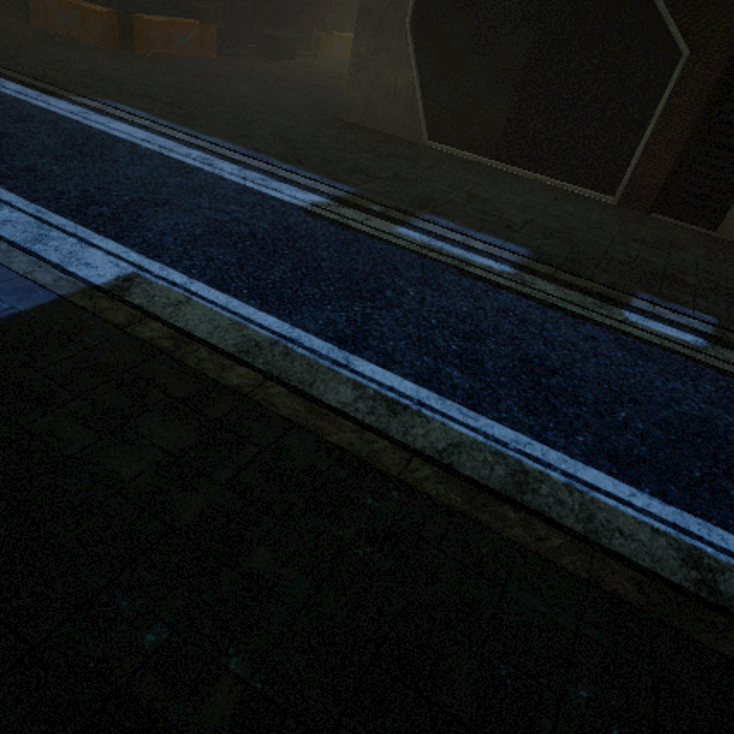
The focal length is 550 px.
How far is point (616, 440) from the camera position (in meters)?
4.53

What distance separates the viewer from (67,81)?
426 inches

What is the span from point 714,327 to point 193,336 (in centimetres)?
612

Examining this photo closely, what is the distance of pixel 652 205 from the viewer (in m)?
11.0

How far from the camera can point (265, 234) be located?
6.57 m

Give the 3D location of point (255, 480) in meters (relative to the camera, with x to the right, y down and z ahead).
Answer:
(-0.70, 0.70, 3.31)

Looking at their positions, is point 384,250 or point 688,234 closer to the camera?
point 384,250

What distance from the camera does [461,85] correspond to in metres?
11.7

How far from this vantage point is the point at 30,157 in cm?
711

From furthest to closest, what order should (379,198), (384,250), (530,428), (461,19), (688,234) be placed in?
(461,19) > (688,234) > (379,198) > (384,250) > (530,428)

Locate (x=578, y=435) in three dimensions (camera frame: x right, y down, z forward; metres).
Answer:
(1.66, 0.56, 4.47)

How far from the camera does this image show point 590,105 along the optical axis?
35.5 ft

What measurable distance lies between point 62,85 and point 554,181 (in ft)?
32.1

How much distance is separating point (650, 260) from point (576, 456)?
18.3ft

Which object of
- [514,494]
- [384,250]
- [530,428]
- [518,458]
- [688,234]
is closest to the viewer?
[514,494]

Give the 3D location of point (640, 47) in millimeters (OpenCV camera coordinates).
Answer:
(4657, -5476, 10180)

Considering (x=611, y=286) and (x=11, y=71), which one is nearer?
(x=611, y=286)

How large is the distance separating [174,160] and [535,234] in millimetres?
5497

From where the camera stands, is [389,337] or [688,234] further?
[688,234]

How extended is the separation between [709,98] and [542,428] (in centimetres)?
864

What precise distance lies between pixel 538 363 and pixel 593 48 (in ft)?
26.2

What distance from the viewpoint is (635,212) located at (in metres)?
11.0

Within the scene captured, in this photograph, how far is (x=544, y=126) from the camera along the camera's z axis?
11306 mm
